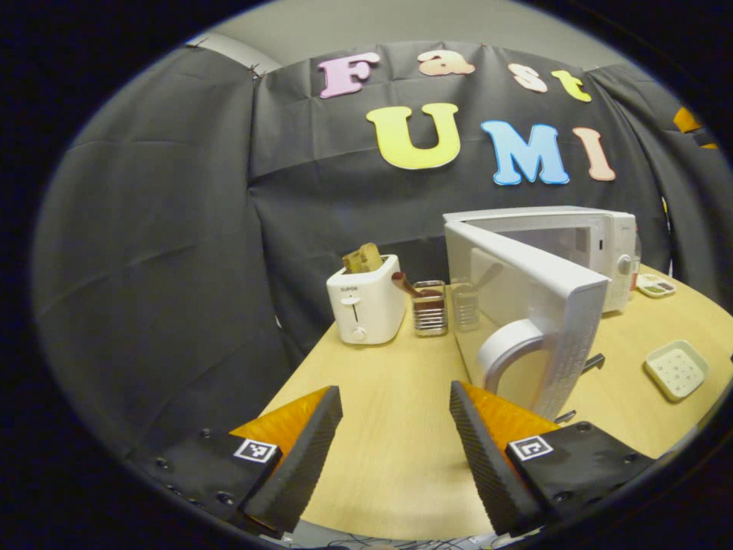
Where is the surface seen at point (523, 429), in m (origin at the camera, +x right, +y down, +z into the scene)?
(0.065, 0.077, 0.068)

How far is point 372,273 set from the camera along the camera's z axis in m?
0.508

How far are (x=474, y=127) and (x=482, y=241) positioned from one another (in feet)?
2.729

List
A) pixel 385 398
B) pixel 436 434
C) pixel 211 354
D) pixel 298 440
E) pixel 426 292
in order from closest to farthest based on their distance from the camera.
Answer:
1. pixel 298 440
2. pixel 436 434
3. pixel 385 398
4. pixel 426 292
5. pixel 211 354

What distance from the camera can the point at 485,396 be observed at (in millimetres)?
107

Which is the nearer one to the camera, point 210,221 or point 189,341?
point 189,341

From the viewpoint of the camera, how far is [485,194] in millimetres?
772

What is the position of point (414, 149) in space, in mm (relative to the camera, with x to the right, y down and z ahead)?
(159, -516, 759)

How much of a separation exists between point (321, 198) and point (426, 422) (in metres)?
0.802

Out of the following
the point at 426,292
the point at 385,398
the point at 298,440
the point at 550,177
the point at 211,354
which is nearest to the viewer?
the point at 298,440

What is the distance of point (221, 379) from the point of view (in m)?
0.631

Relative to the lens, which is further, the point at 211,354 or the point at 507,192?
the point at 507,192

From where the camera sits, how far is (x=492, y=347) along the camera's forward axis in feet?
0.434

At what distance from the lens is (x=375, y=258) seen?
0.586m

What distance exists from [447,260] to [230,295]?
0.752 meters

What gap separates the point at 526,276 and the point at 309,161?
86.5cm

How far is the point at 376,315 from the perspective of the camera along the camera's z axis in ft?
1.648

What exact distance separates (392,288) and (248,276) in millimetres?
522

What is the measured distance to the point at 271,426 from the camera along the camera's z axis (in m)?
0.087

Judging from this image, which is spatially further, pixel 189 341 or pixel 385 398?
pixel 189 341

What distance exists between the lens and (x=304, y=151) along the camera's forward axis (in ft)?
2.554

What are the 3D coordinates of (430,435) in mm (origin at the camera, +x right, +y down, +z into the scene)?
(79, 245, 252)

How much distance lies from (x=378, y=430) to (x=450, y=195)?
0.816 metres
